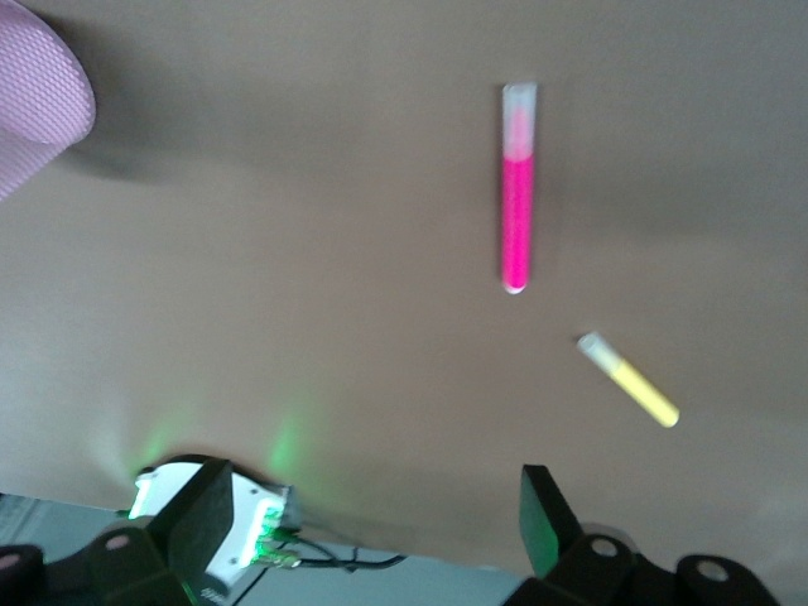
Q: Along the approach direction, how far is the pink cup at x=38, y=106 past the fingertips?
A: About 0.086 m
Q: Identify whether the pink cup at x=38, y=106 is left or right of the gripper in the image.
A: Left
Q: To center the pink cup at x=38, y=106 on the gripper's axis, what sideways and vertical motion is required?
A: Left: 0.170 m / up: 0.154 m
